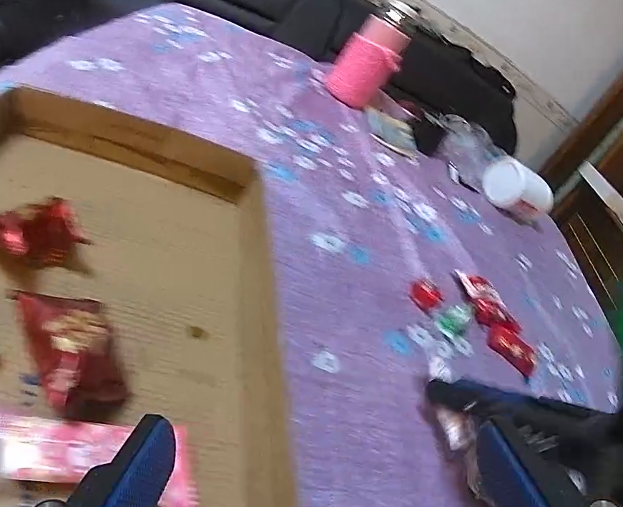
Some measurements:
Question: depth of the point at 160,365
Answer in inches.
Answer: 8.2 in from the camera.

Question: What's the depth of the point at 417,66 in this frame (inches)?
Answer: About 60.6 in.

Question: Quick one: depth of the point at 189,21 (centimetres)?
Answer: Approximately 60.9 cm.

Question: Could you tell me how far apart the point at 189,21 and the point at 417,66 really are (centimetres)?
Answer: They're about 115.3 cm apart.

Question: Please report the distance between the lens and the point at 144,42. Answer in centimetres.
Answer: I'd say 47.9 cm.

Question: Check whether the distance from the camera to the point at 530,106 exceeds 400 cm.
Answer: No.

